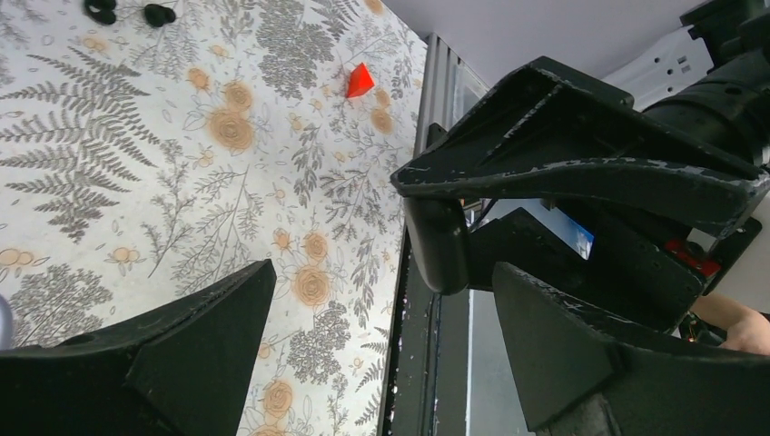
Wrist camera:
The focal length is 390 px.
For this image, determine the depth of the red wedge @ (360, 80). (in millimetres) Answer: Roughly 499 mm from the viewpoint.
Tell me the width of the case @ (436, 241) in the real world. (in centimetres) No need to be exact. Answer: It measures about 3 cm.
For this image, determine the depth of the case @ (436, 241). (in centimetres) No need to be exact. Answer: Roughly 17 cm from the viewpoint.
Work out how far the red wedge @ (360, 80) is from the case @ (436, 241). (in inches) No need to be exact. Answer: Roughly 15 in.
